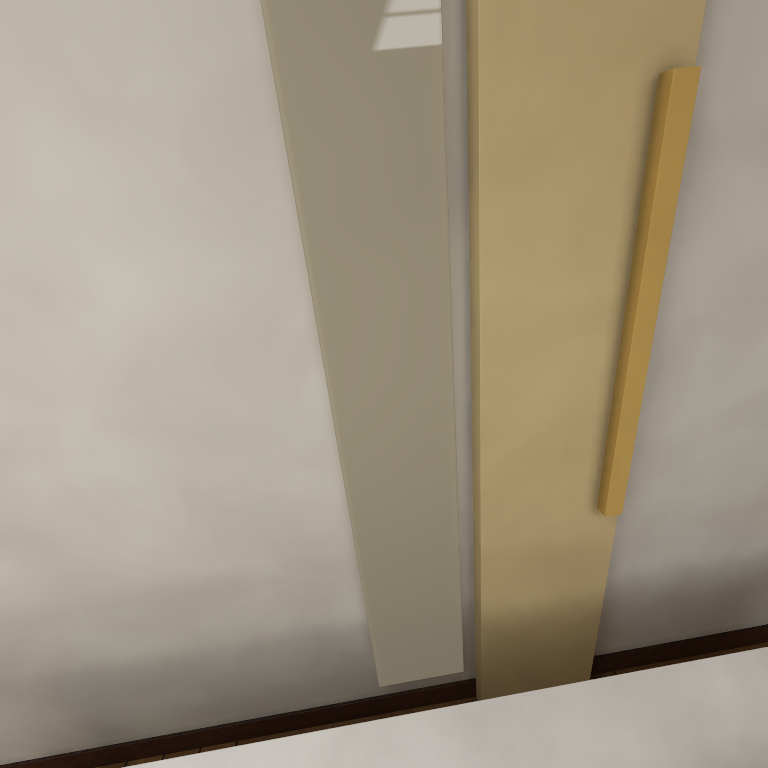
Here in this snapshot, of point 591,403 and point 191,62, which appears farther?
point 591,403

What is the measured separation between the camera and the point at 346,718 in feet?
5.17

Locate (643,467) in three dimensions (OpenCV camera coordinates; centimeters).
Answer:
(75.3, 24.2, 124.7)

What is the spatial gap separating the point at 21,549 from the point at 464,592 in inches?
49.40

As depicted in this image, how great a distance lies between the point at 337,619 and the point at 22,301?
1195mm

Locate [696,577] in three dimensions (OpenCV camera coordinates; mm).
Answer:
(1078, 668, 1483)

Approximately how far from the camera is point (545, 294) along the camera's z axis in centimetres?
91.9

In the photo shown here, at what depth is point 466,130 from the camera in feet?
2.74

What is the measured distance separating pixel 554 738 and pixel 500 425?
642mm

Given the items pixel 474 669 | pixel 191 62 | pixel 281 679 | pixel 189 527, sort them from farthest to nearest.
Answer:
pixel 474 669 → pixel 281 679 → pixel 189 527 → pixel 191 62

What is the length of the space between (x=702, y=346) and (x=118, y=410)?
4.725 ft

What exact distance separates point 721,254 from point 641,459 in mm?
570

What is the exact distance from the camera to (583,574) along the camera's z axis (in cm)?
130.6

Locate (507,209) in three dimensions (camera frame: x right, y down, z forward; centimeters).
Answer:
(24.1, -34.0, 83.8)

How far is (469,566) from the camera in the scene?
133.5 cm

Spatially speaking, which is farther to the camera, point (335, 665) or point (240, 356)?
point (335, 665)

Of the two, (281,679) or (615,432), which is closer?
(615,432)

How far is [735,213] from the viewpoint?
0.96 metres

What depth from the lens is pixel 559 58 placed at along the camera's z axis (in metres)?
0.74

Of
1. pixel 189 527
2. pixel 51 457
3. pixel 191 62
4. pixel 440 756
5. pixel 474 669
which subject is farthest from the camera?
pixel 474 669

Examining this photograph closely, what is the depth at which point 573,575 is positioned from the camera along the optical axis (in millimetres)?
1302

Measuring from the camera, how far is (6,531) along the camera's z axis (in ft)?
3.59

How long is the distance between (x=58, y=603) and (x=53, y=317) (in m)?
0.85
